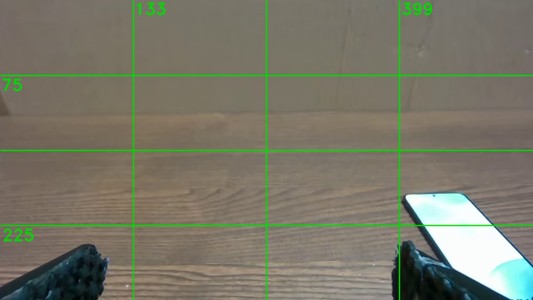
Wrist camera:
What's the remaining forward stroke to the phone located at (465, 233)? 7.1 inches
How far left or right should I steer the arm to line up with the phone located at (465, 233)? 8.8 inches to the right
